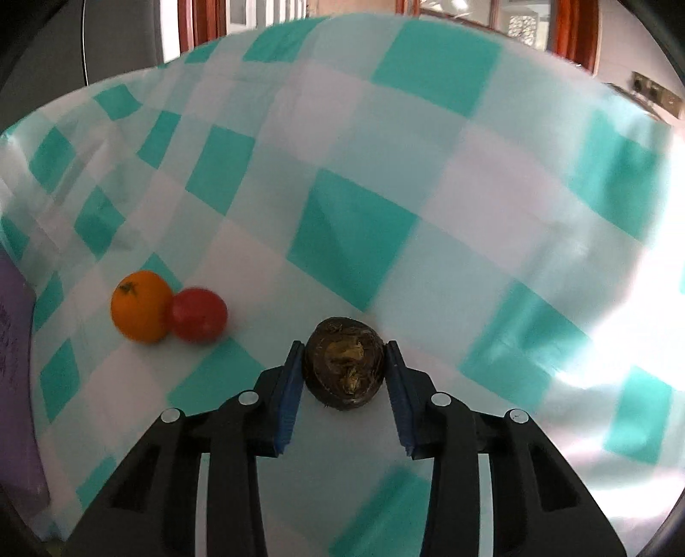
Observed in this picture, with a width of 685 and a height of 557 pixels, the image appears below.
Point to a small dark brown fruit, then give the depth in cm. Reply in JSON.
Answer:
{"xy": [344, 363], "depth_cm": 9.9}

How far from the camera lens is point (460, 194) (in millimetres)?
106

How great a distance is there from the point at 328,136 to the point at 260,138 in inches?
1.80

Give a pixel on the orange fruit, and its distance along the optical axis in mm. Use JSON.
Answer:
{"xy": [138, 306], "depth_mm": 111}

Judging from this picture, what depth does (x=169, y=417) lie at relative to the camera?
61 millimetres

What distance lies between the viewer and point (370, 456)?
0.10m

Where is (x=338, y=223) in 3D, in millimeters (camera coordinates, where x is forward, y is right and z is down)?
(130, -3, -31)

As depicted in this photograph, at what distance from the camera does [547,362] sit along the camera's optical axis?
10.2 centimetres

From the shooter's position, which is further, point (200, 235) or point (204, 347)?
point (200, 235)

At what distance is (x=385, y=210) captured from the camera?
4.74 inches

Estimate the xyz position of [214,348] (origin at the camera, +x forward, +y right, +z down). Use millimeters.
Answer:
(131, -71, 35)

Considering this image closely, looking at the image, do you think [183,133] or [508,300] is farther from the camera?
[183,133]

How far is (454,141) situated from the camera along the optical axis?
0.10 meters

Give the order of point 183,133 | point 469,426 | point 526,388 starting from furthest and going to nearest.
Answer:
point 183,133 > point 526,388 > point 469,426

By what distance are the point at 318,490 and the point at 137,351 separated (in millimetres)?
133

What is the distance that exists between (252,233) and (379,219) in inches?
3.01

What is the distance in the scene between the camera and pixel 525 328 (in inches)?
4.17

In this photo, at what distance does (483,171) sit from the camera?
9.9 cm
